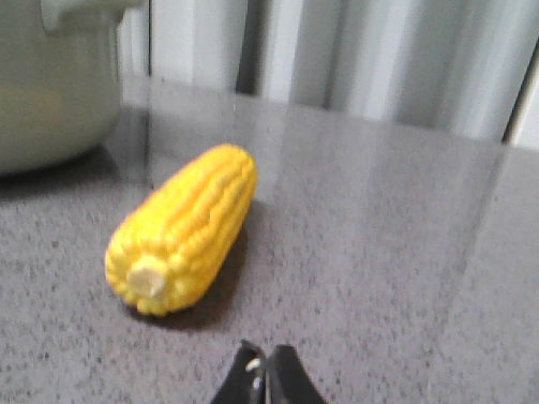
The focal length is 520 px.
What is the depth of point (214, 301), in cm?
26.5
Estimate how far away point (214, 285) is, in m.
0.278
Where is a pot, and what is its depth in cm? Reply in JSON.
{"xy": [21, 88], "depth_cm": 30.7}
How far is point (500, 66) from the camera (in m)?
0.598
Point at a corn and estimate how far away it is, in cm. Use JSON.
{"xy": [166, 252], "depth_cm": 22.4}
